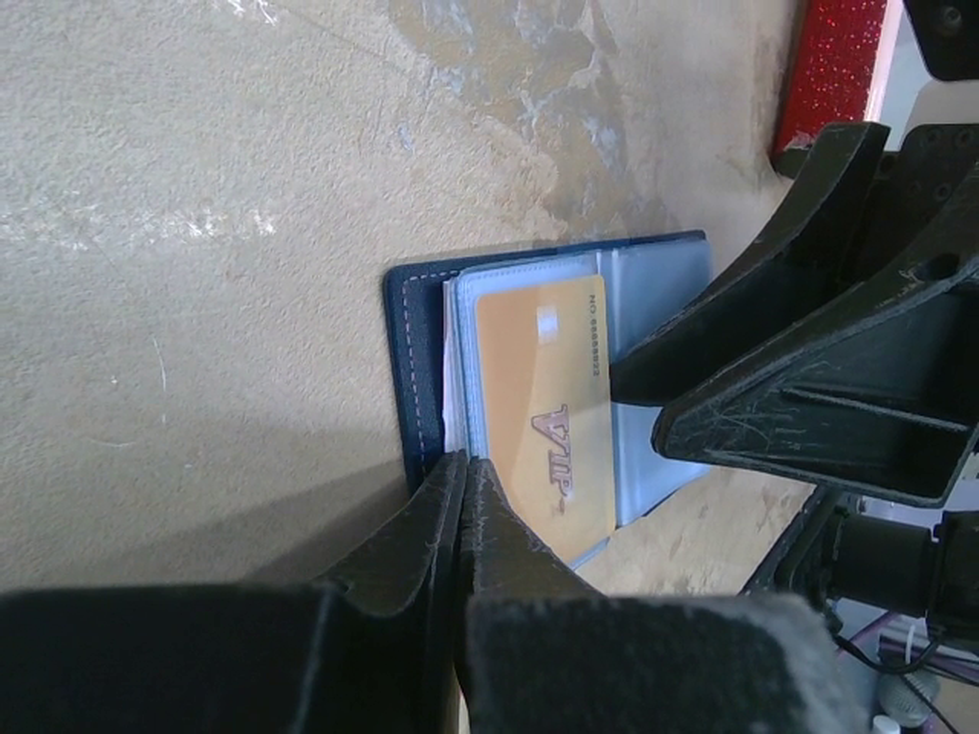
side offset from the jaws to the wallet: 2.4 inches right
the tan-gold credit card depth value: 6.4 inches
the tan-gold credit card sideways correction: 0.8 inches right
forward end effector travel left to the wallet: 3.2 inches
